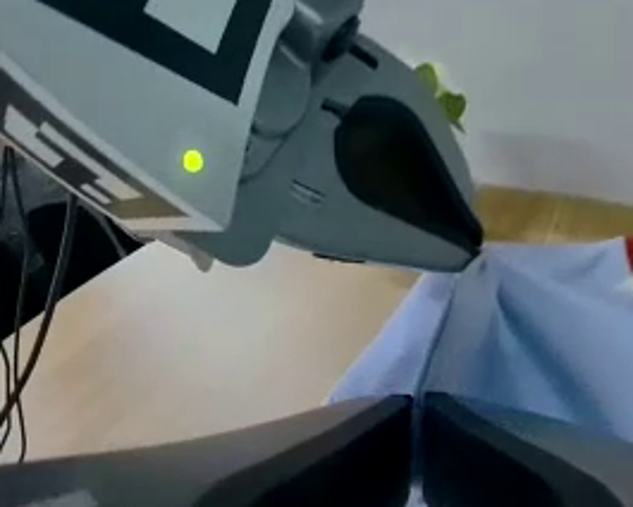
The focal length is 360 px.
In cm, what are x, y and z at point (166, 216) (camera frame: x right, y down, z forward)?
(-3.2, -0.7, 7.8)

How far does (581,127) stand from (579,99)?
2.7cm

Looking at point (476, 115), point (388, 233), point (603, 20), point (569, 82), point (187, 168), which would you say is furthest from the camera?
point (476, 115)

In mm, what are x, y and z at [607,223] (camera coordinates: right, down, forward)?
(243, -22, 238)

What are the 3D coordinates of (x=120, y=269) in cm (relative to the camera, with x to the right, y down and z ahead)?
(-20.9, 1.8, 38.6)

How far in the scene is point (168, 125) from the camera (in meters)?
0.065

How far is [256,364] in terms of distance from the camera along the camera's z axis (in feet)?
0.744

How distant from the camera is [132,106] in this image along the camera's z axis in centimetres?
6.2

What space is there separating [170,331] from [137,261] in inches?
5.58

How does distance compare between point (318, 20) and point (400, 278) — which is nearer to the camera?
point (318, 20)

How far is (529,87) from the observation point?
0.267 m

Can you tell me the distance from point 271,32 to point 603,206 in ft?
1.071

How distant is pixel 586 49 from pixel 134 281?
1.513 feet

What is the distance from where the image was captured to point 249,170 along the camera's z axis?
105 millimetres

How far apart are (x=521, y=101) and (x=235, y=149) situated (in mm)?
314

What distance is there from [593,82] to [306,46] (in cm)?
27.6

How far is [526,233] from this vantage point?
26.5 centimetres

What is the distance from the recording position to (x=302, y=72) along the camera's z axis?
0.104 meters

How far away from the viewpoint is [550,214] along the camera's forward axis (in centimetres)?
27.6

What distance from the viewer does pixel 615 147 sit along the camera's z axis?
0.236 meters

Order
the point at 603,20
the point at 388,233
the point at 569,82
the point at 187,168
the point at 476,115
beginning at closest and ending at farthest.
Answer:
1. the point at 187,168
2. the point at 388,233
3. the point at 603,20
4. the point at 569,82
5. the point at 476,115

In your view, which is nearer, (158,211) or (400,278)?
(158,211)
